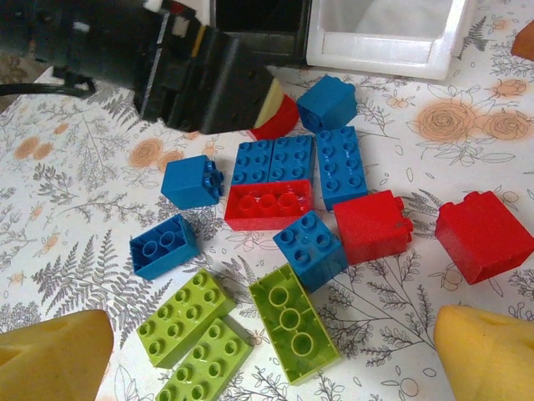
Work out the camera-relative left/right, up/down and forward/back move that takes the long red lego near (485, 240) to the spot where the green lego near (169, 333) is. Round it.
left 18 cm; down 7 cm; forward 4 cm
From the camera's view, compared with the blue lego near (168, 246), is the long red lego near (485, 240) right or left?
right
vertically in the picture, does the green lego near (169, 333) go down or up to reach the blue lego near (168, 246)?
up
